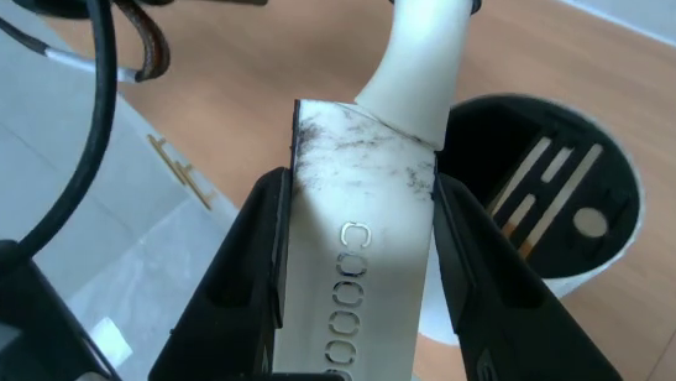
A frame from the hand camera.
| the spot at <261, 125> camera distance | 59 centimetres |
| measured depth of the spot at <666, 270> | 43 centimetres |
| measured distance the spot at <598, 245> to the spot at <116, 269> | 148 centimetres |
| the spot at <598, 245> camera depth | 24 centimetres |
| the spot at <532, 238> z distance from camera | 25 centimetres |
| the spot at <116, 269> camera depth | 137 centimetres |
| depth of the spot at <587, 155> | 27 centimetres |
